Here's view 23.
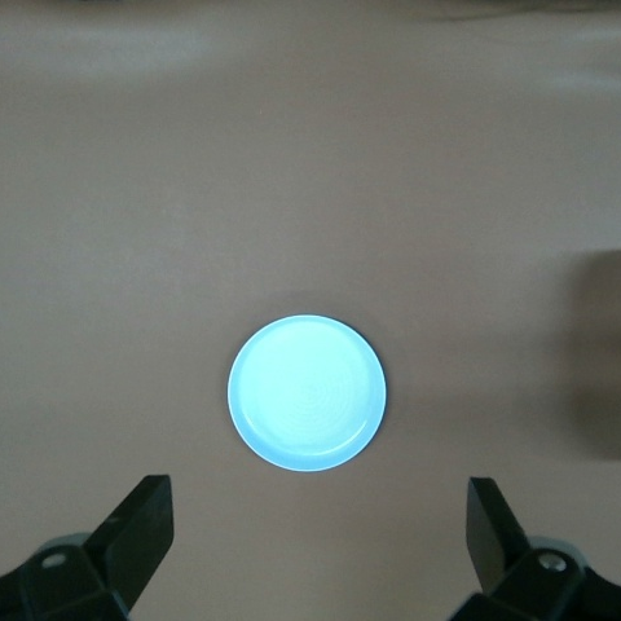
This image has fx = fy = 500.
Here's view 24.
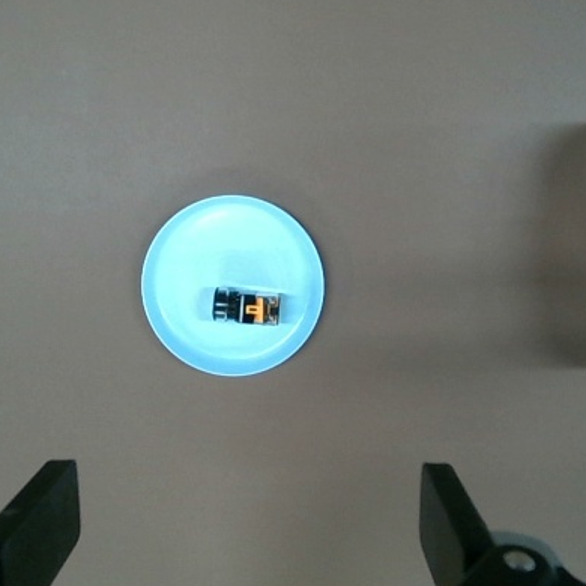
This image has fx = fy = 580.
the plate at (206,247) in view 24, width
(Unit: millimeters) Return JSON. {"value_mm": 188}
